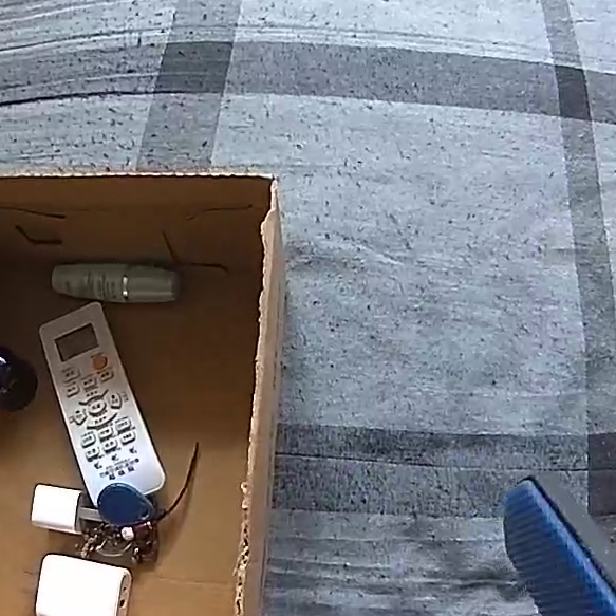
For the white remote near column 105, row 424, the width is 46 mm.
The depth of the white charger near column 81, row 595 is 346 mm.
